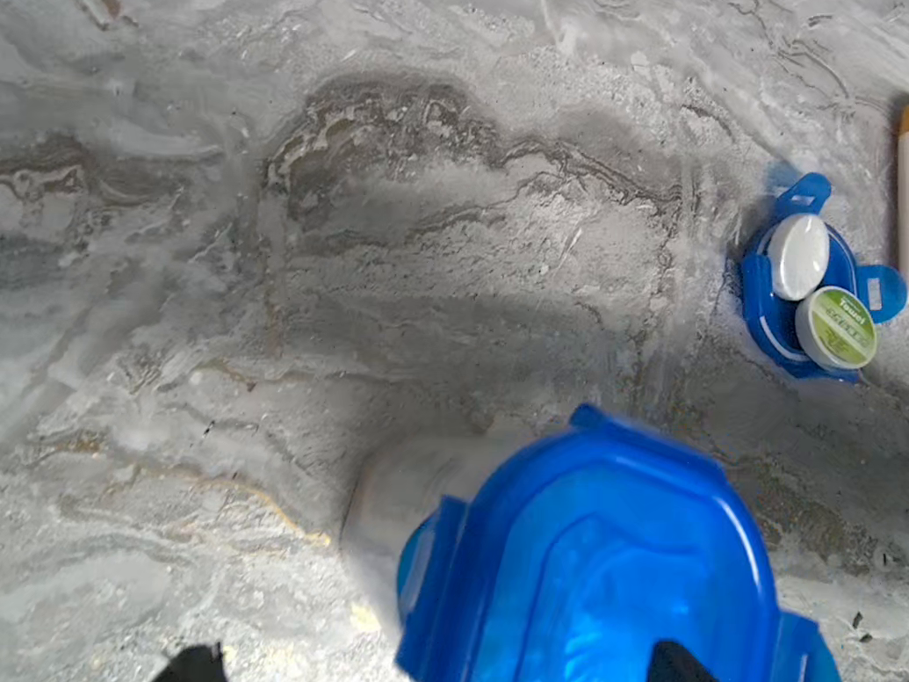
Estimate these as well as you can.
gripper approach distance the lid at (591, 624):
2.1 cm.
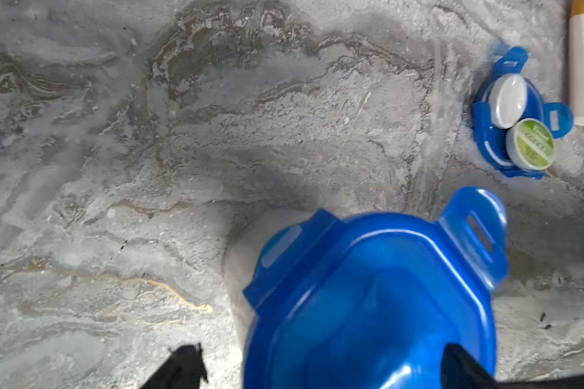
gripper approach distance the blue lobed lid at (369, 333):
1.0 cm.
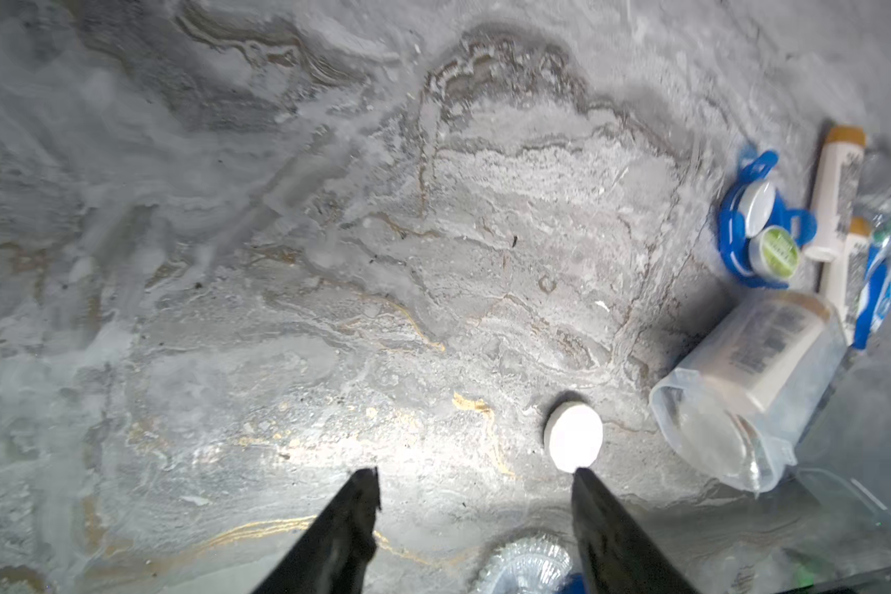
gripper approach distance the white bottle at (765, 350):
12.3 cm.
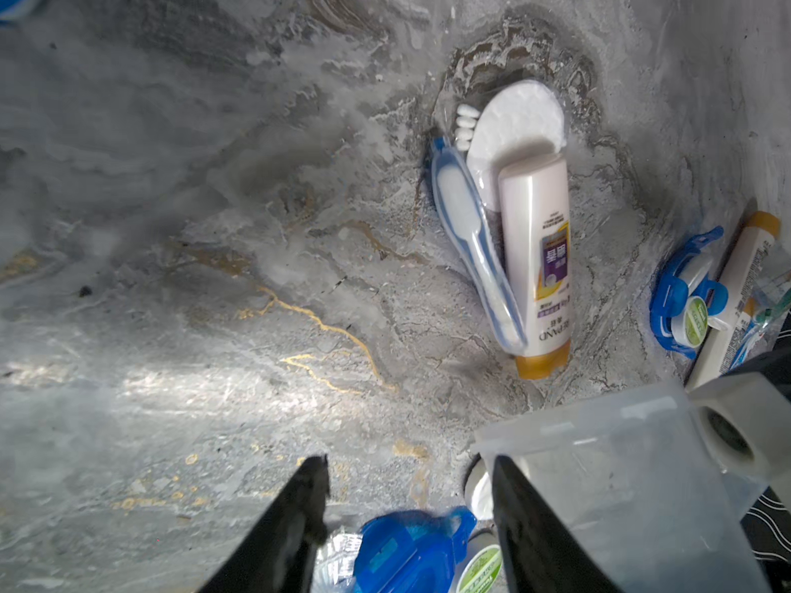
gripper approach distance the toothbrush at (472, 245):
9.4 cm.
